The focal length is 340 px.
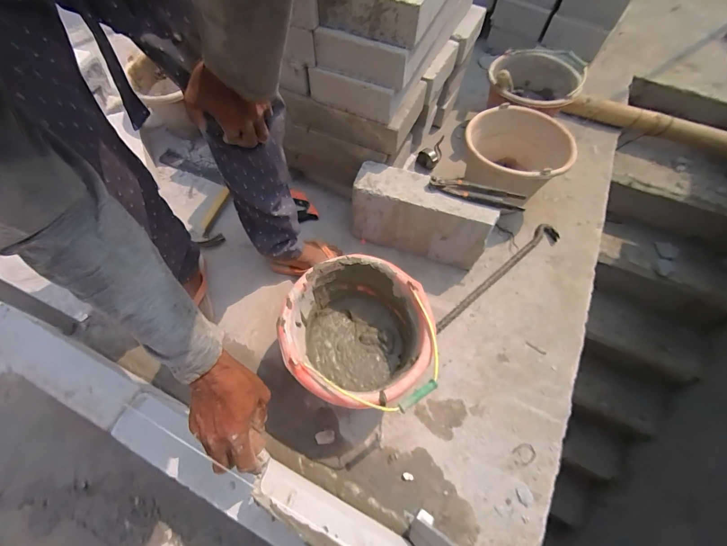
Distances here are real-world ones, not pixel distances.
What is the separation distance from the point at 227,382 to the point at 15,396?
72.7 cm

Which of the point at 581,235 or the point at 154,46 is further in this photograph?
the point at 581,235

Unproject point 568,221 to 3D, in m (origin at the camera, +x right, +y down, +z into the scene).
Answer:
(0.624, -0.157, 1.047)

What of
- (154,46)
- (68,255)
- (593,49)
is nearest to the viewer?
(68,255)

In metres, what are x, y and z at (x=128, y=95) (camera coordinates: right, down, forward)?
(-0.351, -0.265, 0.514)

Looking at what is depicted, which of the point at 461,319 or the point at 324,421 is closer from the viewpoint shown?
the point at 324,421

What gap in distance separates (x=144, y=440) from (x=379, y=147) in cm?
73.9

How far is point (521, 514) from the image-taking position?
681 mm

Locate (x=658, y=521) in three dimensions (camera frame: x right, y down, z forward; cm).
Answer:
(129.3, 108.8, 151.0)

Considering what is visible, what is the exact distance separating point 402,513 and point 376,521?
0.174 feet

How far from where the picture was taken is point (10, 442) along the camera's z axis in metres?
0.722

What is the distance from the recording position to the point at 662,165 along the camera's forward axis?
1.565 meters

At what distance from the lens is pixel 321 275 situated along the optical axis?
0.718 meters

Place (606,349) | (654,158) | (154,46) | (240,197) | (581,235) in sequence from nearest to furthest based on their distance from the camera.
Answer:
1. (154,46)
2. (240,197)
3. (581,235)
4. (654,158)
5. (606,349)

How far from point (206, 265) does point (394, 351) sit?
55.5 cm

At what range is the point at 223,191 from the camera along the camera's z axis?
40.63 inches

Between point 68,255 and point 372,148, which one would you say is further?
point 372,148

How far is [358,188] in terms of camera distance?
32.12 inches

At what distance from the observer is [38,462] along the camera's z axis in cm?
71.0

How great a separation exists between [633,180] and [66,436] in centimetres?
213.3

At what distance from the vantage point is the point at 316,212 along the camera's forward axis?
3.359 ft

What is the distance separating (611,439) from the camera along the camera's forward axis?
5.818 ft

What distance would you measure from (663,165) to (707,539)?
5.008 ft
